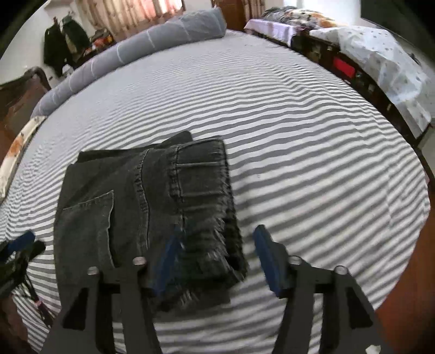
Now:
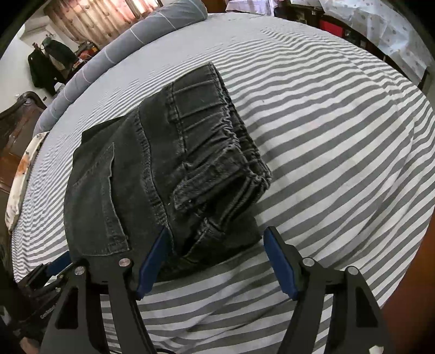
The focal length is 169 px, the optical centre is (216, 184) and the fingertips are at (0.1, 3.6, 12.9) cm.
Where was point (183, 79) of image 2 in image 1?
[189, 150]
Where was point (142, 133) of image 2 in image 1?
[142, 196]
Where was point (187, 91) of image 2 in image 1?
[190, 168]
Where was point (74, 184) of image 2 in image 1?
[65, 209]
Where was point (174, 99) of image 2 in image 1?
[177, 173]
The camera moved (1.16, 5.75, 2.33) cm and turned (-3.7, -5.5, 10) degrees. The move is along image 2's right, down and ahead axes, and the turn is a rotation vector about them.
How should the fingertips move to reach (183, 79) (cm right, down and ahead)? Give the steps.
Same point in image 1: (189, 150)
Lens distortion: too large to triangulate
Estimated depth: about 13.0 cm
Right of the camera: about -2.9 cm
Down from the camera: about -9.5 cm
Offset = (right, down, depth) - fingertips = (-2.9, -9.5, 13.0) - (0.1, 3.6, 12.9) = (-3.0, -13.1, 0.1) cm
Would the fingertips close on that exact spot? no
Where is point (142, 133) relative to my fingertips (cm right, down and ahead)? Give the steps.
Same point in image 1: (142, 196)
Lens distortion: too large to triangulate
Estimated depth: about 14.5 cm
Right of the camera: about -7.1 cm
Down from the camera: about -4.8 cm
Offset = (right, down, depth) - fingertips = (-7.1, -4.8, 14.5) - (0.1, 3.6, 12.9) = (-7.2, -8.4, 1.6) cm
Would the fingertips close on that exact spot? no
